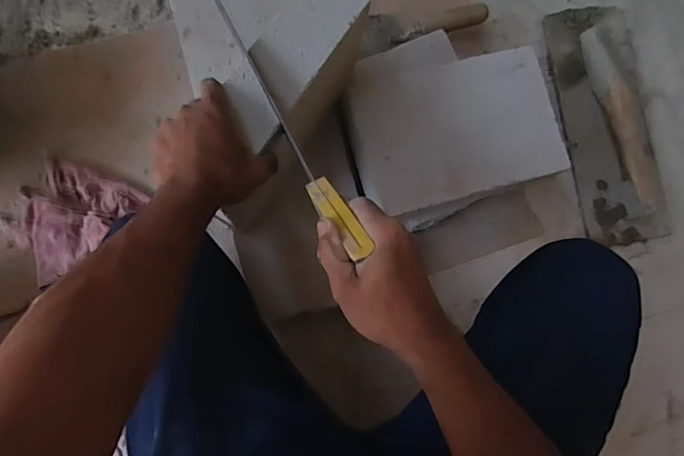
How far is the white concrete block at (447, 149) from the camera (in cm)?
68.1
